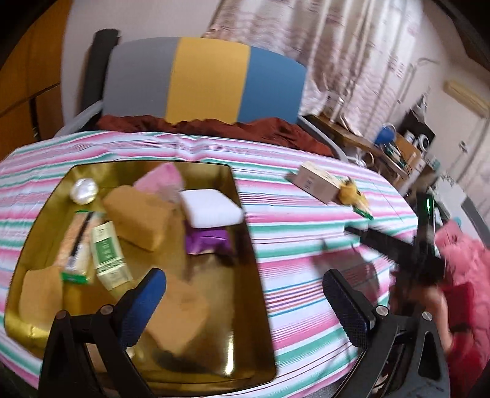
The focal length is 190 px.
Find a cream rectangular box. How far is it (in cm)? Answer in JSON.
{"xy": [312, 178], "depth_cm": 37.6}
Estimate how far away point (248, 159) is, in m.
0.43
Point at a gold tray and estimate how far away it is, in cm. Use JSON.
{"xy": [233, 351], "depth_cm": 15.2}
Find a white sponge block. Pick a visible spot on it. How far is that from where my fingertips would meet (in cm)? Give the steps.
Where the fingertips would meet: pixel (242, 263), depth ≈ 13.1 cm
White sponge block: pixel (206, 208), depth ≈ 20.4 cm
Forward = object depth - fingertip depth = 20.4 - 13.1 = 7.3 cm
Right of the fingertips ≈ -4.0 cm
Down from the fingertips ≈ -4.1 cm
Total distance = √(forward² + right² + down²) = √(7.3² + (-4.0)² + (-4.1)²) = 9.3 cm
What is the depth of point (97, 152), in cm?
31.7
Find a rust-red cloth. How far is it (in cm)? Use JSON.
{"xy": [269, 130], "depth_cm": 63.1}
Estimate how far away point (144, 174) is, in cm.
26.1
